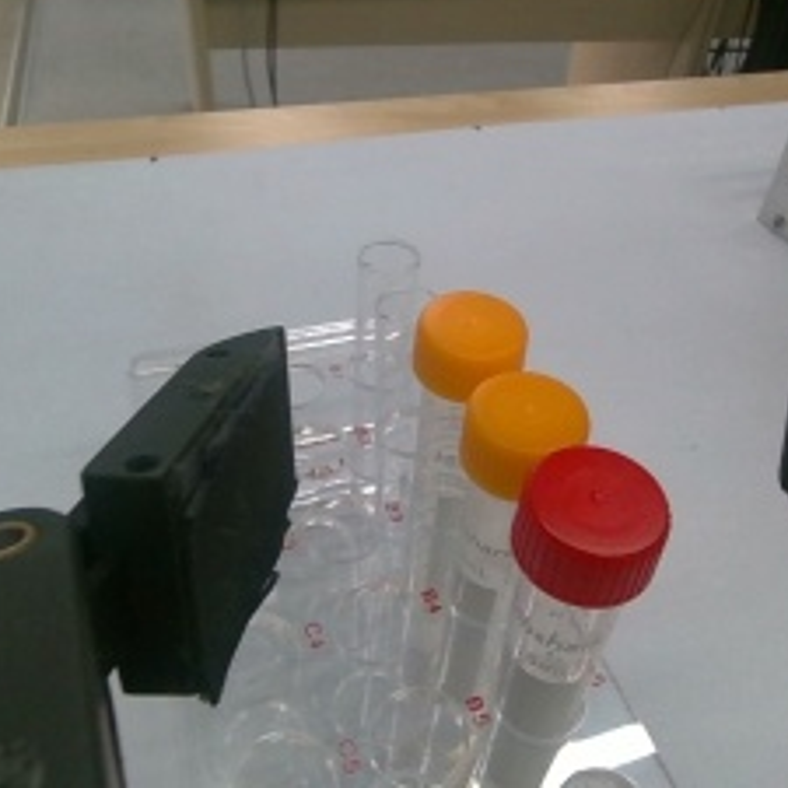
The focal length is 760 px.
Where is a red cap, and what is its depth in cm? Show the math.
Location: (593, 502)
Opposite edges: (555, 597), (626, 456)
Size in the image = sqrt((626 - 555)^2 + (597 - 456)^2) = 158 px
Physical size: about 2.2 cm
Depth = focal length * physical size / size in the image = 760 * 2.2 / 158 = 10.6 cm
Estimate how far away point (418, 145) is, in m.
0.467
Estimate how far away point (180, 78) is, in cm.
221.7
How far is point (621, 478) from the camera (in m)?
0.107
